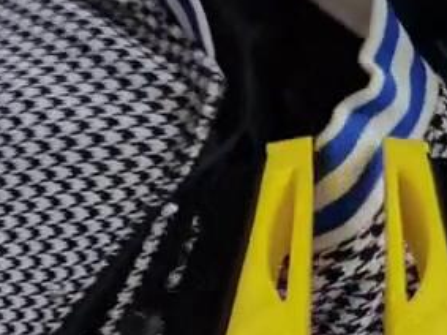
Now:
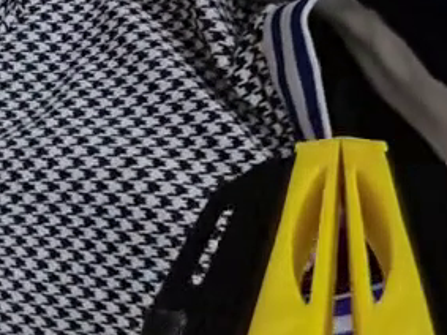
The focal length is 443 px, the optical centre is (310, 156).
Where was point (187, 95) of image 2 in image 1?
[57, 11]
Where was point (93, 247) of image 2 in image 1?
out of view
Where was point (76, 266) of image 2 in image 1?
out of view
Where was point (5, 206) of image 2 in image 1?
out of view
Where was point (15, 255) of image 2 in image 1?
out of view
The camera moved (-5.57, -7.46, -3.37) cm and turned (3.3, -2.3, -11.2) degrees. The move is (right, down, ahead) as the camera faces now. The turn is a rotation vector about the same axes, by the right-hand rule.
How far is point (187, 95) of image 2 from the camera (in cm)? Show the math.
Same point in image 1: (57, 11)
Lens distortion: too large to triangulate
Depth by eye ≈ 32.6 cm
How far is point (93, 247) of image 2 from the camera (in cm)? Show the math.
Same point in image 1: out of view, so can't triangulate
Depth by eye ≈ 30.4 cm
